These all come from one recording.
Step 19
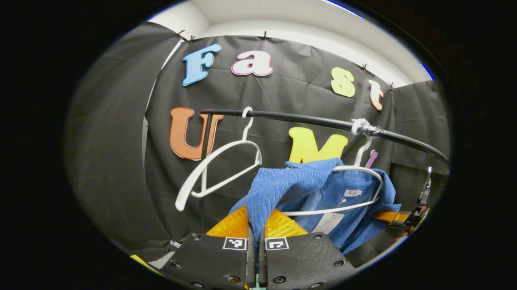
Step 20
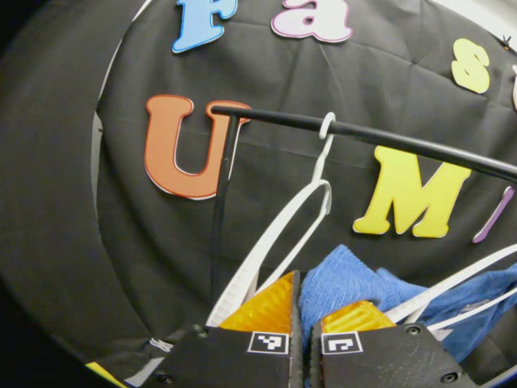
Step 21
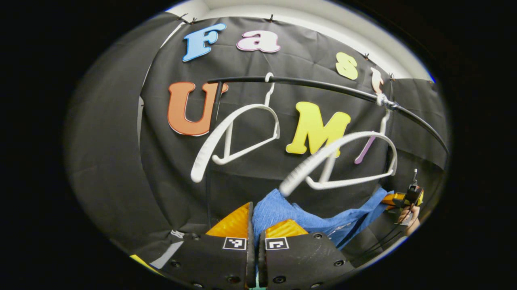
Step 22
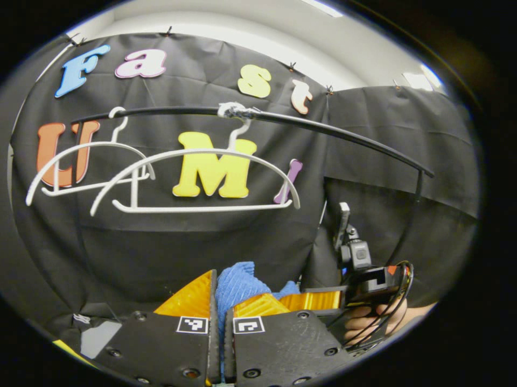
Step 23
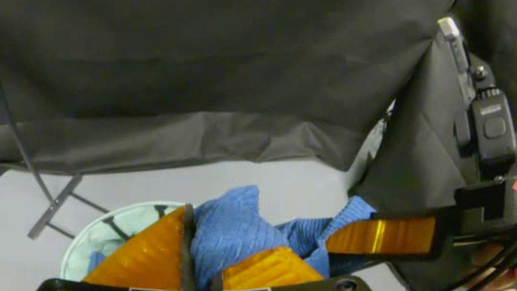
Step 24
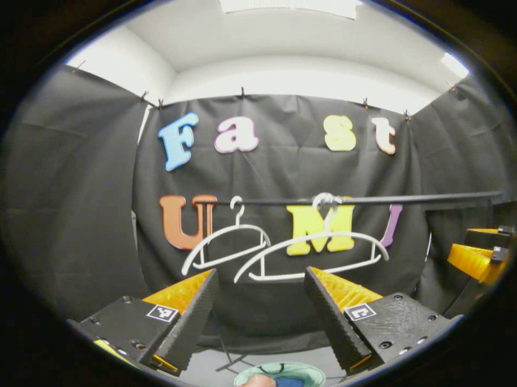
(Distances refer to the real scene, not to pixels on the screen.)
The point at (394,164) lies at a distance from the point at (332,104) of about 50.7 centimeters.
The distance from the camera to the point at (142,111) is 72.9 centimeters.
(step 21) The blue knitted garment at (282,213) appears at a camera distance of 10.4 centimeters.
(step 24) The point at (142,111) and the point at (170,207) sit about 67.7 centimeters from each other.
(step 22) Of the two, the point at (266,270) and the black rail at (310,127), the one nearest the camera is the black rail at (310,127).
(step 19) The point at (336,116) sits 56.1 centimeters from the camera.
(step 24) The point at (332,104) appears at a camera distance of 79.1 centimeters.
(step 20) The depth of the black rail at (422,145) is 15.4 centimeters.
